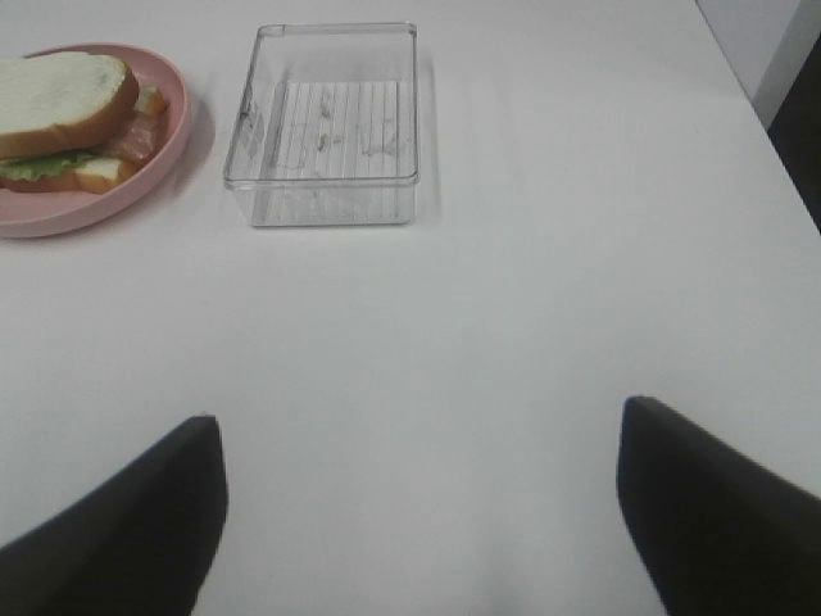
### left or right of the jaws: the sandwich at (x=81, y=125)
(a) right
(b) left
(b) left

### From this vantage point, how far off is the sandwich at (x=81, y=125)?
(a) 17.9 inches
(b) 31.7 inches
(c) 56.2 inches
(a) 17.9 inches

